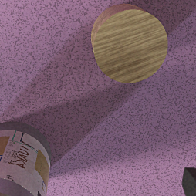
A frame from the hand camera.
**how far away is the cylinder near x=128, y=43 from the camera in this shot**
Its depth is about 196 millimetres.

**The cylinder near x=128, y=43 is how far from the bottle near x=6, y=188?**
Looks like 111 millimetres.

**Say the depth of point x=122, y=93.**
That's 246 millimetres.

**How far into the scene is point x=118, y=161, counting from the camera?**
It's roughly 269 millimetres from the lens.

